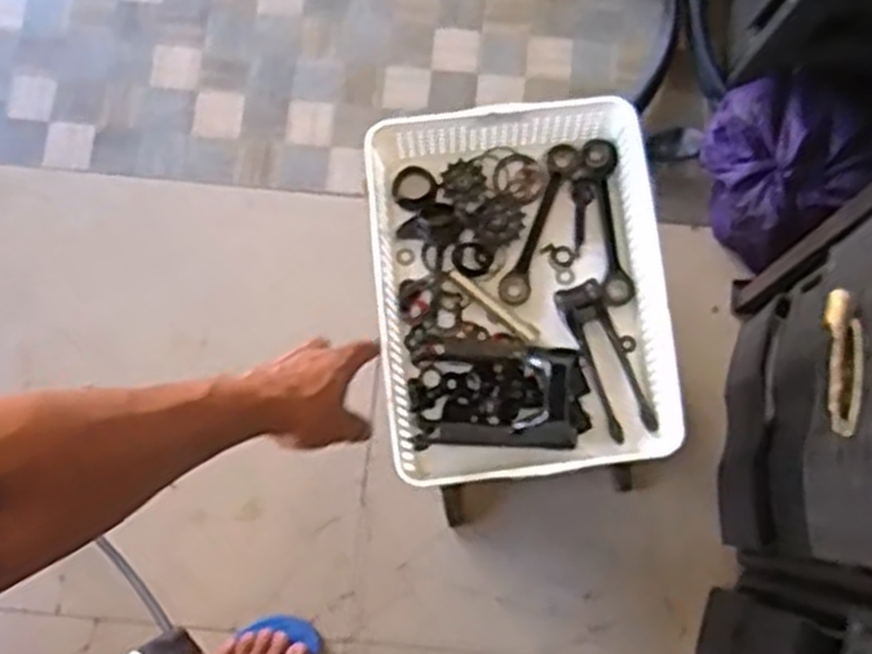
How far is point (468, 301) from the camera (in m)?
0.85
